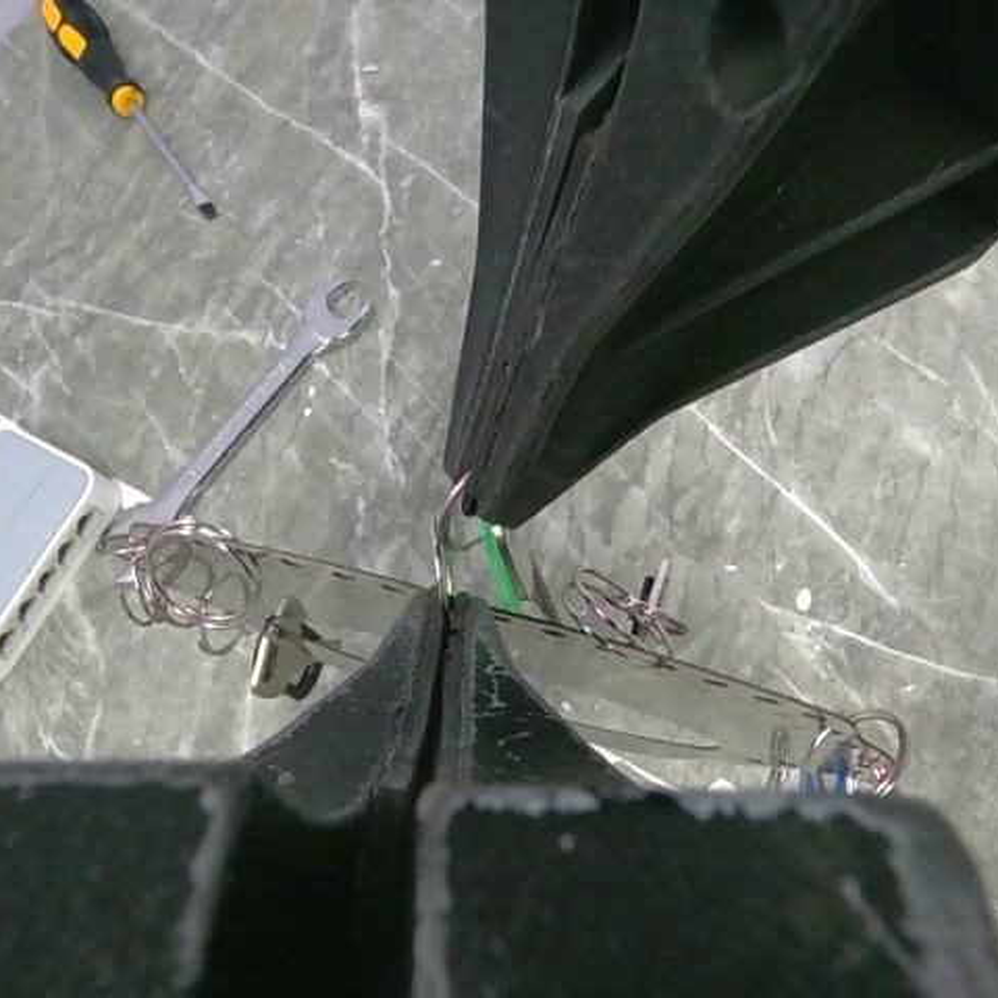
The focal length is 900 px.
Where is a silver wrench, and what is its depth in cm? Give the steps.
Location: (327, 327)
Endpoints: (136, 524), (333, 313)
Size in pixels = sqrt((333 - 136)^2 + (524 - 313)^2) = 289 px
Real size: about 13.2 cm
Distance = focal length * real size / size in pixels = 900 * 13.2 / 289 = 41.1 cm
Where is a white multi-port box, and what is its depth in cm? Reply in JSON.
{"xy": [1, 541], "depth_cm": 39.1}
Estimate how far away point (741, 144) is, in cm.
7.5
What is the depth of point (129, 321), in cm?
45.1
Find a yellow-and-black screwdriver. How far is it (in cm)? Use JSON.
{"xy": [100, 61], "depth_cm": 50.5}
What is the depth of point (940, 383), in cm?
35.4
